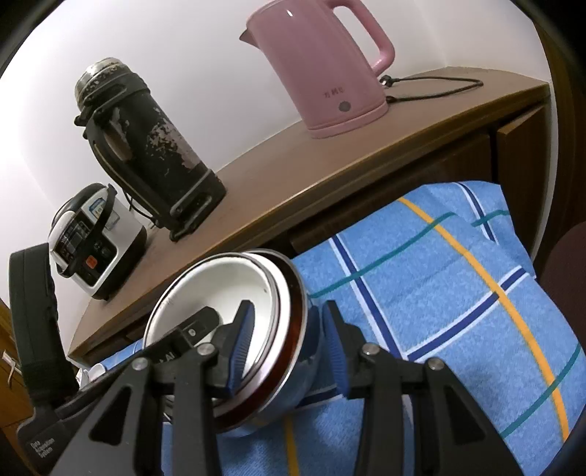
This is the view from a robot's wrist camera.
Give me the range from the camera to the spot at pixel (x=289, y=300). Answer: Close to 104mm.
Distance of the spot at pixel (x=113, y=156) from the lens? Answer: Approximately 208mm.
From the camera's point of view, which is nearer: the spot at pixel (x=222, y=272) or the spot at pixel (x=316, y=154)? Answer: The spot at pixel (x=222, y=272) is the nearer one.
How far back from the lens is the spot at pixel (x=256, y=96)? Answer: It's about 462mm away.
